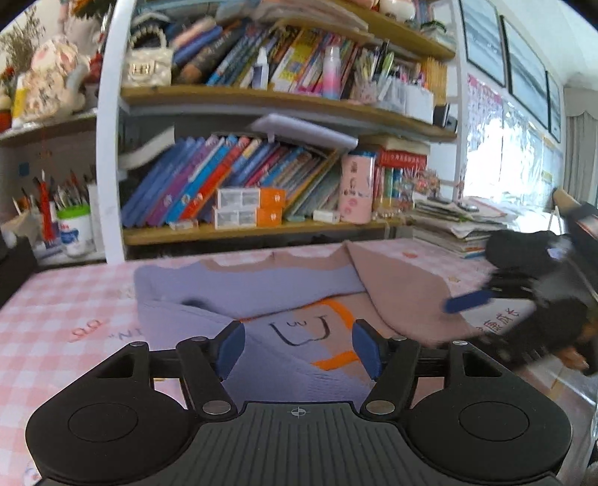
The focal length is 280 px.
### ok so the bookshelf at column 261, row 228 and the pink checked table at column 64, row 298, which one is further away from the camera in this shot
The bookshelf.

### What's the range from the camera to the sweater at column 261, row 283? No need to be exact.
About 14 inches.

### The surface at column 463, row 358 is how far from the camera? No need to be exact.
About 3 inches.

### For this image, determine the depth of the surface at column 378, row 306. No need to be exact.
About 13 inches.

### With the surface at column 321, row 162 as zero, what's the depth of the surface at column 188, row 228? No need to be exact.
About -4 inches.

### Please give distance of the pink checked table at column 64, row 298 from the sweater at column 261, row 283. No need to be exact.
About 12 inches.

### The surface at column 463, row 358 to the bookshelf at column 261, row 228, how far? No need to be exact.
About 20 inches.

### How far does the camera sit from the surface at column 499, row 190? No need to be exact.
About 57 inches.

